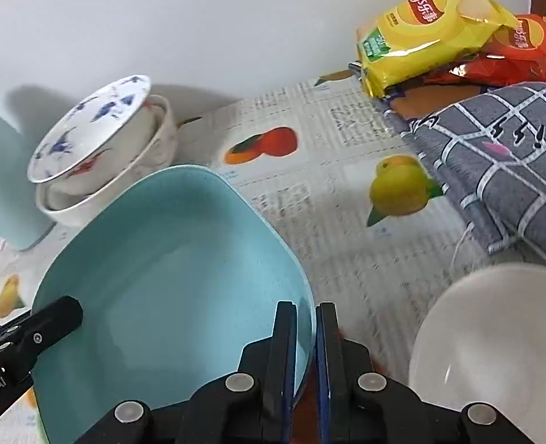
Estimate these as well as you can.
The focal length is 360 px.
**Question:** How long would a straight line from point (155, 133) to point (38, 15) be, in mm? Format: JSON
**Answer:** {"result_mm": 255}

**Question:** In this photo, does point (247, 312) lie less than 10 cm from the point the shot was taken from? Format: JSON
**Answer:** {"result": false}

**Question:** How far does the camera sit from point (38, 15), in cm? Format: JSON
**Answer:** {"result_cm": 33.2}

